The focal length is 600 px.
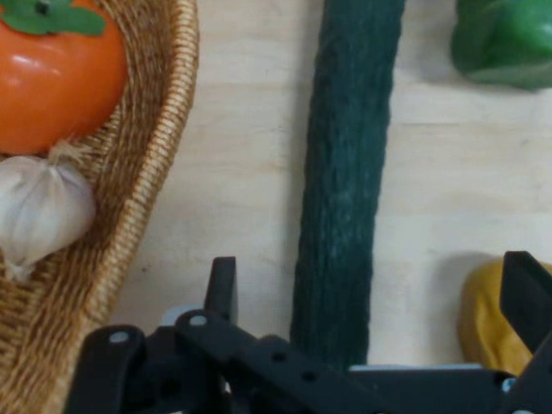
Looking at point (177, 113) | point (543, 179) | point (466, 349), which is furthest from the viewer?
point (543, 179)

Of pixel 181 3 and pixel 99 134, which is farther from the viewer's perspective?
pixel 99 134

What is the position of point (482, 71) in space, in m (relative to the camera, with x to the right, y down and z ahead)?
(0.099, -0.065, 0.292)

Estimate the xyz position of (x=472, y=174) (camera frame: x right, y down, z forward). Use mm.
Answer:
(102, -17, 315)

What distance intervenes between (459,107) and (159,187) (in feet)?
0.571

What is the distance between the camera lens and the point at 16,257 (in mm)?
260

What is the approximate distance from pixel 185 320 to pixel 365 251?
0.146 meters

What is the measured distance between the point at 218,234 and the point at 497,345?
13.8cm

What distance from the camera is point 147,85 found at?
30.7cm

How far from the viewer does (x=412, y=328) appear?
0.974 ft

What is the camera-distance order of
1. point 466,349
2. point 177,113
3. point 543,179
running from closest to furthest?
point 177,113 → point 466,349 → point 543,179

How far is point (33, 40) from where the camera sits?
0.233 m

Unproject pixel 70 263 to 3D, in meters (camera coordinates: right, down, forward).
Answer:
(-0.098, 0.027, 0.288)

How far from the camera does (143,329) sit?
0.291m

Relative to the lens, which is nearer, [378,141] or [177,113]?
[177,113]

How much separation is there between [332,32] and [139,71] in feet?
0.327

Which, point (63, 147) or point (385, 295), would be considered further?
point (385, 295)

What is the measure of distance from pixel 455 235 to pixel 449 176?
0.031 m

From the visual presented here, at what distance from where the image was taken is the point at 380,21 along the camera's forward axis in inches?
11.28

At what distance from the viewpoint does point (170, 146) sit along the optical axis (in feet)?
0.765

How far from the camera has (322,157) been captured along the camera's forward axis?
0.275 m

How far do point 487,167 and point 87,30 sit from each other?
0.207 m

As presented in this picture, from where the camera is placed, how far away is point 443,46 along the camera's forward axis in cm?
33.0
